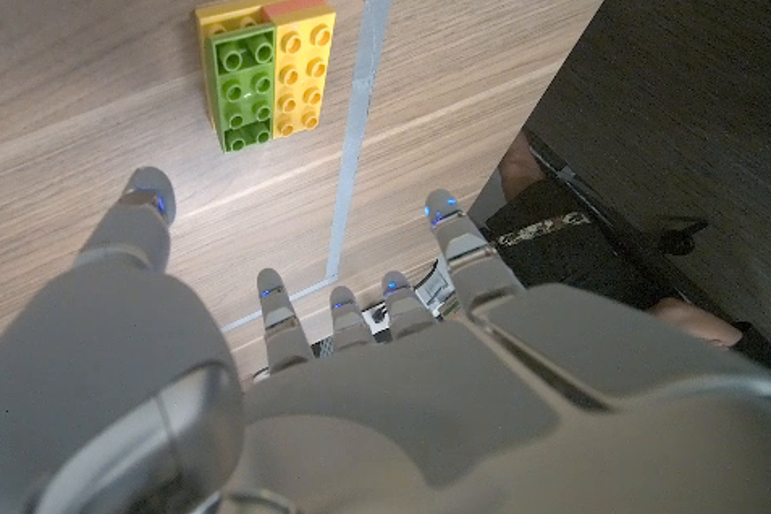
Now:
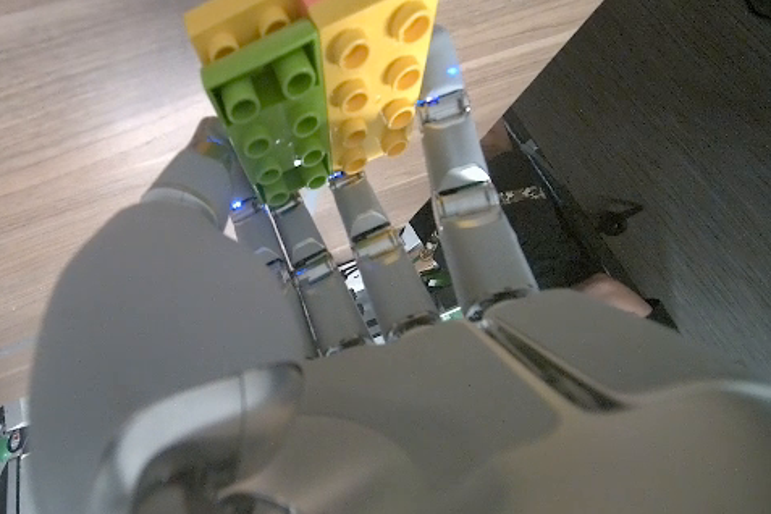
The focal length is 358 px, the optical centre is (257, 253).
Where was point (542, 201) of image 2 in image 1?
[586, 226]
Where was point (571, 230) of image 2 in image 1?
[628, 253]
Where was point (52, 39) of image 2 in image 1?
[119, 123]
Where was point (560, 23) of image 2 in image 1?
[545, 56]
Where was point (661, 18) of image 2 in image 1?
[682, 35]
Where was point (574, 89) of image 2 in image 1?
[603, 113]
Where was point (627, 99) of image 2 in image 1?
[664, 115]
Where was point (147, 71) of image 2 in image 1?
[188, 139]
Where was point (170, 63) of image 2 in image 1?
[204, 131]
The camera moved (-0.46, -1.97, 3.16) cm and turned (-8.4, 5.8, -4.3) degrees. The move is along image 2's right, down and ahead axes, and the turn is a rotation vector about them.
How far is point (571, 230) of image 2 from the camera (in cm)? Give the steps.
Same point in image 1: (628, 253)
Lens distortion: small
With the camera's turn undone = (628, 253) rotated by (8.4, -5.8, 4.3) degrees = (562, 227)
Disparity in x = 562 - 571 = -9 px, too small to triangulate
Estimated depth ≈ 137.0 cm
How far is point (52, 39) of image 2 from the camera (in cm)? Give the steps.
Same point in image 1: (119, 123)
Lens distortion: small, but non-square pixels can throw off triangulation
Estimated depth ≈ 15.7 cm
